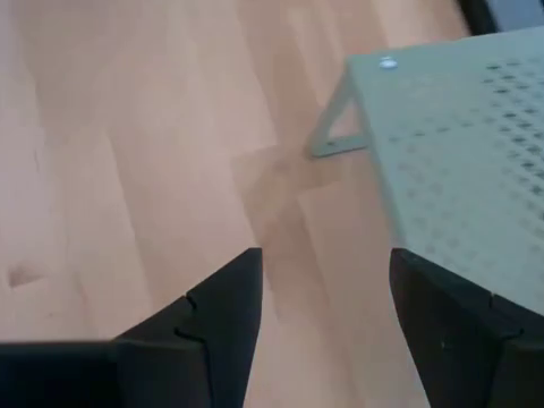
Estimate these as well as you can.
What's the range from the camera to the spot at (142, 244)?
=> Approximately 30.8 cm.
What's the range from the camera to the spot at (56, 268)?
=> Approximately 29.8 cm.
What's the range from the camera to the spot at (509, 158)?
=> Approximately 20.8 cm.
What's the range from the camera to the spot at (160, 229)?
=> Approximately 31.2 cm.
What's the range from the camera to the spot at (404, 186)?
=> Approximately 19.8 cm.
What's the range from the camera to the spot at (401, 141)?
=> Approximately 20.2 cm.
